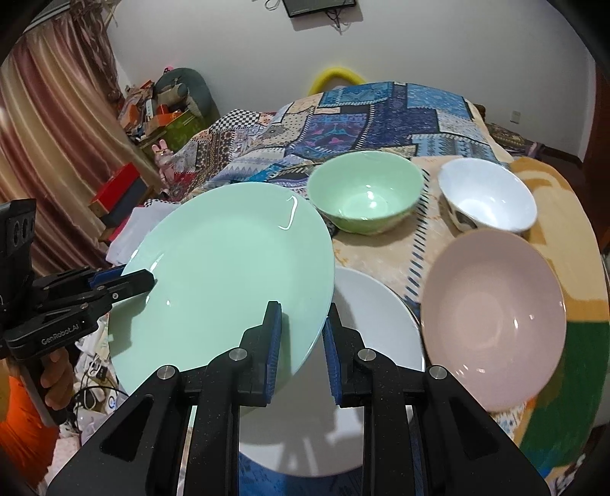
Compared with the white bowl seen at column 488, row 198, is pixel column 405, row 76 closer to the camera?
nope
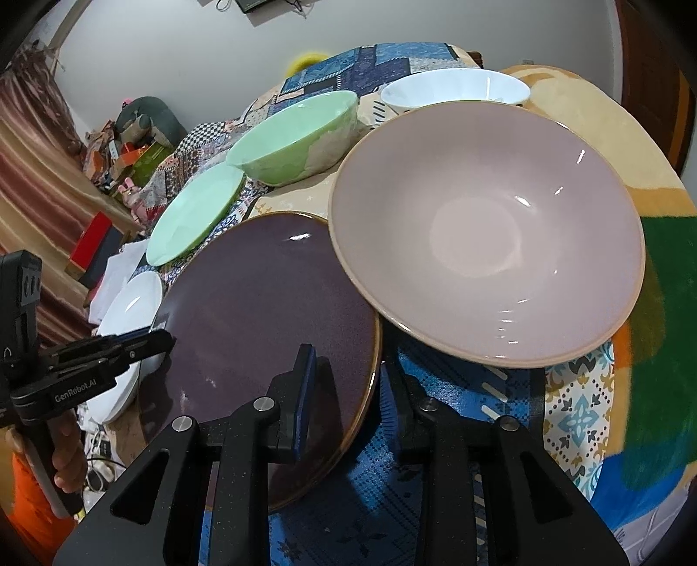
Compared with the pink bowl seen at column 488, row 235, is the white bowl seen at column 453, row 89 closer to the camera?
nope
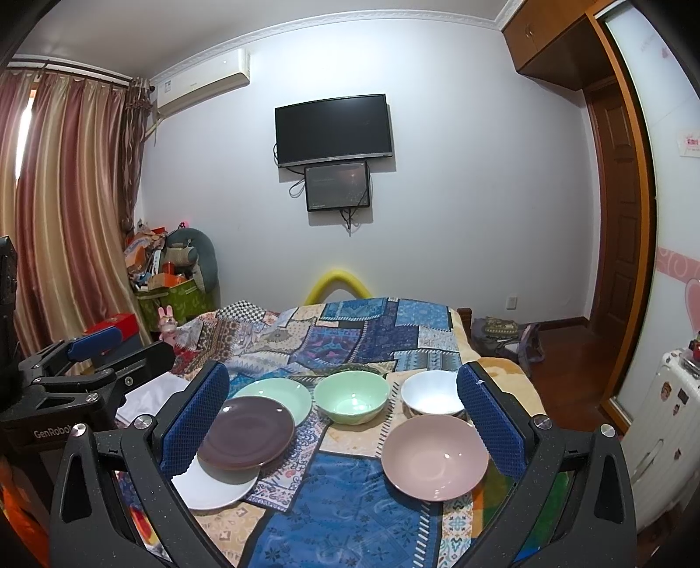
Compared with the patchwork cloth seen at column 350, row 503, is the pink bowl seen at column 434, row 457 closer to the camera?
nope
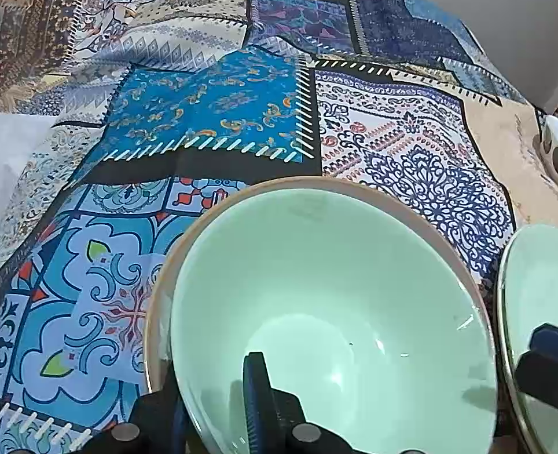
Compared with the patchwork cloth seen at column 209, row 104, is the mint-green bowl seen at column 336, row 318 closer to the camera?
yep
